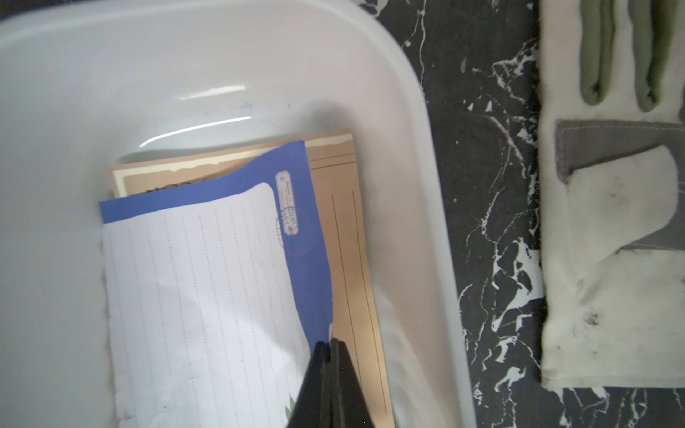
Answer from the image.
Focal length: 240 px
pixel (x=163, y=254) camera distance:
12.2 cm
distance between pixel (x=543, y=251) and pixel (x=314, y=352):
15.7 cm
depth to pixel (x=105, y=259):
12.4 cm
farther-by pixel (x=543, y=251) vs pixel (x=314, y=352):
6.7 cm
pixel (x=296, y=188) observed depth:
12.5 cm
